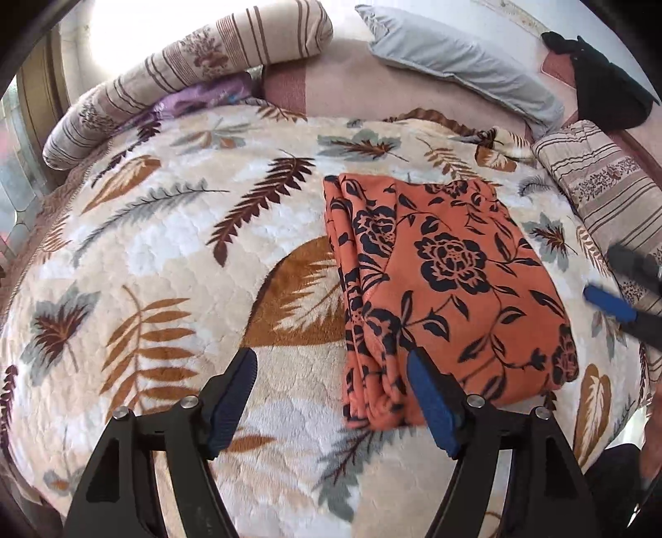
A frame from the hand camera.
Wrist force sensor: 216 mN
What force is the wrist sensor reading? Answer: 216 mN.
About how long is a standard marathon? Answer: A standard marathon is about 42.2 kilometres long.
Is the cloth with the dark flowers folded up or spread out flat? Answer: Folded up.
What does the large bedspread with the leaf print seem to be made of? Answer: It seems to be made of soft quilted fabric.
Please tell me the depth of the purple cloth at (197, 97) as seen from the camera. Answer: About 34.7 cm
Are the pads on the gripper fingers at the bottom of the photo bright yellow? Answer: No, they're blue.
